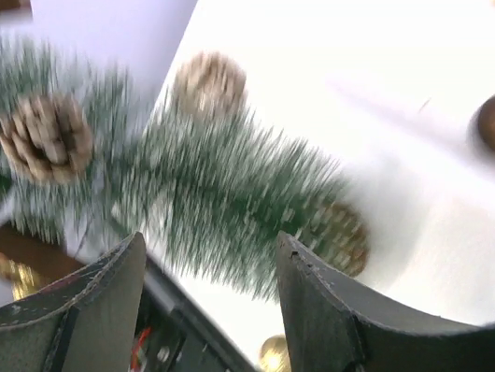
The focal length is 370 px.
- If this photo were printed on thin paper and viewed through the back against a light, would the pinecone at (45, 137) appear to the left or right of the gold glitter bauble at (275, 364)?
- right
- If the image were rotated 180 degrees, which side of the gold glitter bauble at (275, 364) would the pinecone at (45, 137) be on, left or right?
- right
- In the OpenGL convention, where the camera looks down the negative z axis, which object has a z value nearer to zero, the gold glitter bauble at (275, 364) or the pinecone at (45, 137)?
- the pinecone
